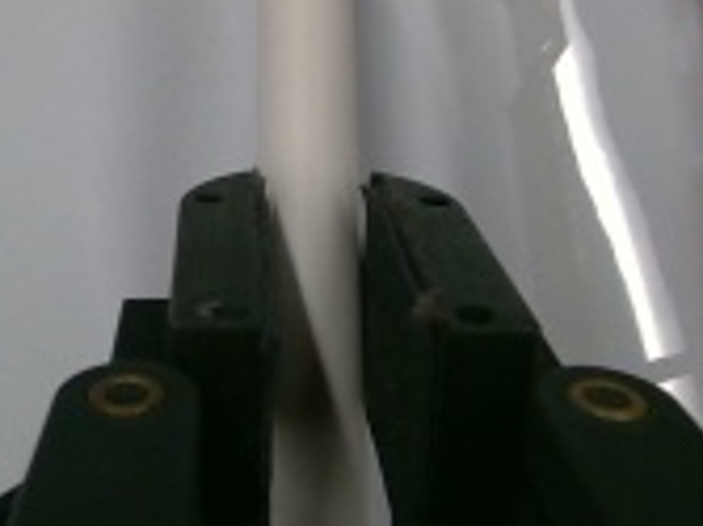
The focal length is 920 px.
Depth of the white pen @ x=309, y=56 from the viewer?
A) 91 millimeters B) 50 millimeters C) 166 millimeters D) 28 millimeters
A
Depth of the point at x=629, y=271 from the viewer?
A) 86 millimeters B) 47 millimeters C) 158 millimeters
C
Depth of the point at x=414, y=250 from the viewer?
A) 40 millimeters B) 19 millimeters C) 9 millimeters D) 83 millimeters
D
Depth of the point at x=389, y=115 from the viewer?
A) 59 millimeters B) 97 millimeters C) 159 millimeters D) 263 millimeters
C
Depth of the point at x=494, y=321 from the viewer?
A) 72 millimeters B) 113 millimeters
A
Depth of the point at x=637, y=73 from the viewer?
A) 768 millimeters B) 168 millimeters C) 278 millimeters D) 462 millimeters
B
